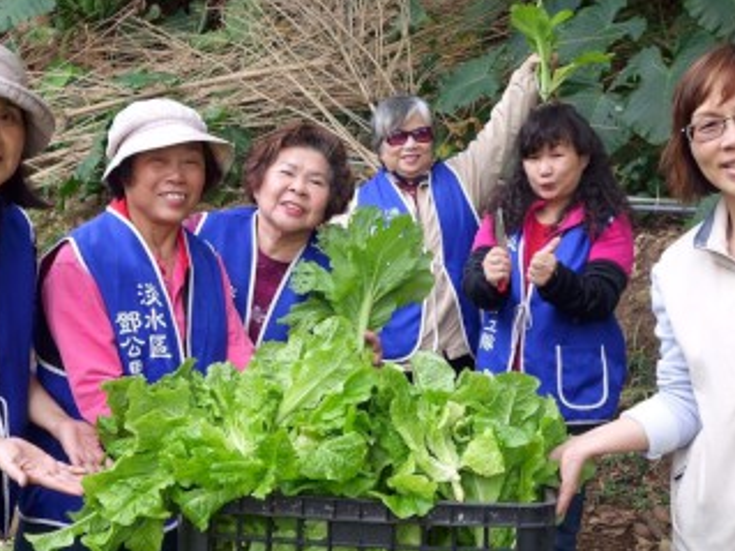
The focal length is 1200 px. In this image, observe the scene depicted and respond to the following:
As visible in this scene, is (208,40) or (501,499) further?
(208,40)

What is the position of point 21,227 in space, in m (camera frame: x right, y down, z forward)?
(-0.75, -0.11, 2.60)

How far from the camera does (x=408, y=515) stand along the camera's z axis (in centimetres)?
185

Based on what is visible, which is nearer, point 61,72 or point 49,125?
point 49,125

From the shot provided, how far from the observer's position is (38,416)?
2.58 meters

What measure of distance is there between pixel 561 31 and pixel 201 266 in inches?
164

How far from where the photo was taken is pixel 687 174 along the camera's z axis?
7.39 ft

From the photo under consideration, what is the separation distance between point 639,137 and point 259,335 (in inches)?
154

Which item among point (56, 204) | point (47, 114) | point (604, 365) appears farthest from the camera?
point (56, 204)

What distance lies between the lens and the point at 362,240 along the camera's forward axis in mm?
2529

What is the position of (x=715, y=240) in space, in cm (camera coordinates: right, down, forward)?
(62, -6, 218)

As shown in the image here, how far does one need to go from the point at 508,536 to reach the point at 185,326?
1.05 metres

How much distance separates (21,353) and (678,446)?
4.44 ft

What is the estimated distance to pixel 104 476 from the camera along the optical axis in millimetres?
1982

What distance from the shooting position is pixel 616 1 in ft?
21.1

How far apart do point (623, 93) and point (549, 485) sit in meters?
4.84

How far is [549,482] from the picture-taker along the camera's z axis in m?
2.11

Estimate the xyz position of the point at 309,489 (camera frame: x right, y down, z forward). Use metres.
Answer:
(-0.09, 0.35, 1.95)

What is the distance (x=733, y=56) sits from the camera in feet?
6.88

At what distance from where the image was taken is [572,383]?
10.7ft

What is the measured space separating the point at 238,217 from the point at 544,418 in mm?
1341

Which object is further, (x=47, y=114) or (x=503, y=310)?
(x=503, y=310)

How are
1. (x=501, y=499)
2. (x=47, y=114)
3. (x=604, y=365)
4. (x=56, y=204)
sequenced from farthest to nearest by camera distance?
(x=56, y=204) > (x=604, y=365) > (x=47, y=114) > (x=501, y=499)
